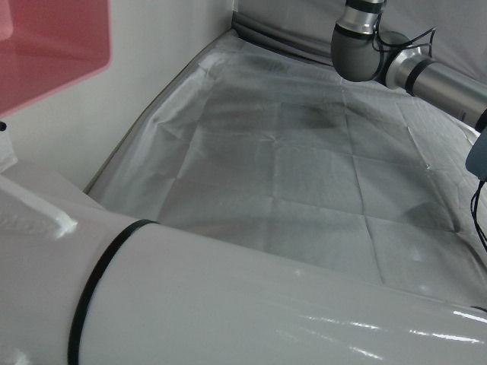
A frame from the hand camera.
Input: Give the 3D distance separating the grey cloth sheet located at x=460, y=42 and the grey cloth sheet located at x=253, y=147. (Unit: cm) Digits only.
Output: 90.0
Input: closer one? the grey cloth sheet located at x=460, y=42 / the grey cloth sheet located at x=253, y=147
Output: grey cloth sheet located at x=253, y=147
